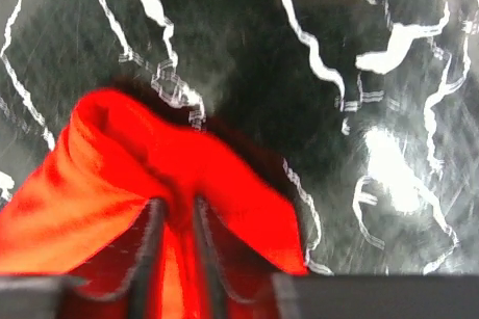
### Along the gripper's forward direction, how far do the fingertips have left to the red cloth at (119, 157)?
1.1 centimetres

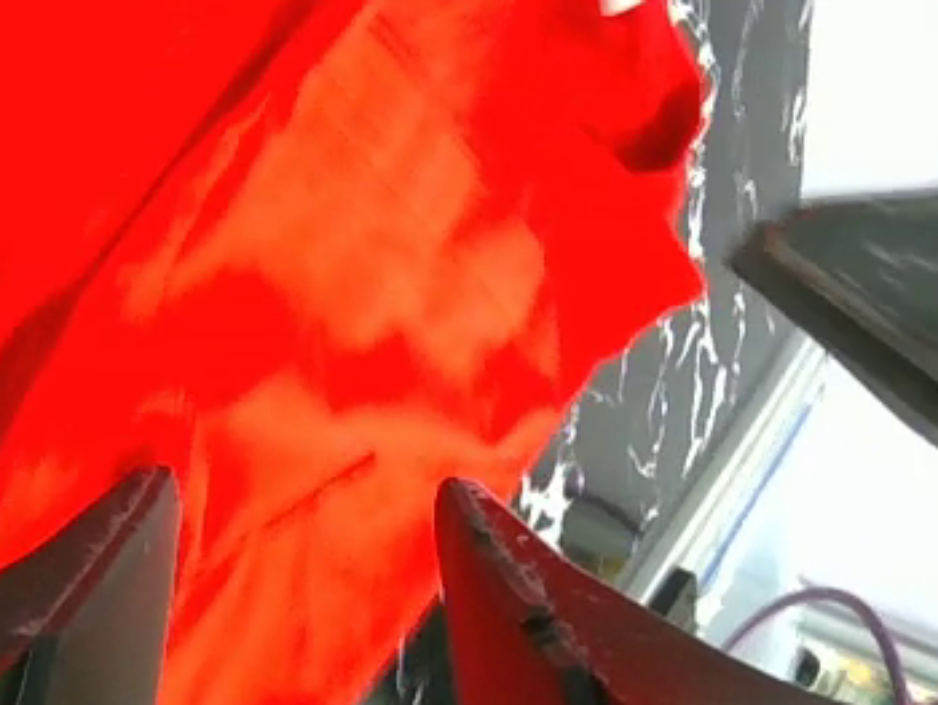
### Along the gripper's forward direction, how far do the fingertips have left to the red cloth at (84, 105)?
5.8 centimetres

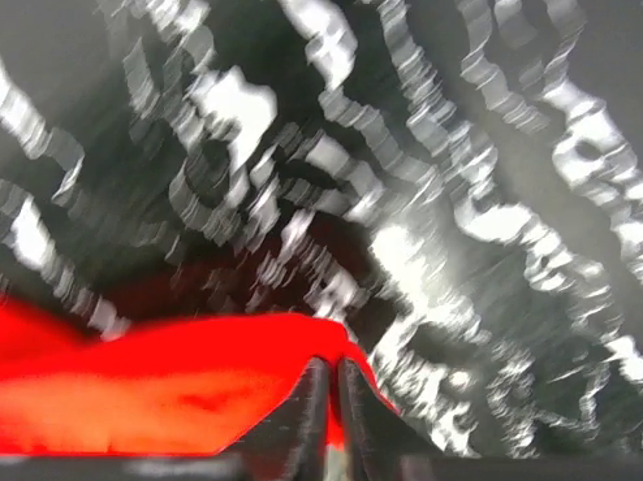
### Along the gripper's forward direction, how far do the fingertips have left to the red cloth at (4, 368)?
7.4 centimetres

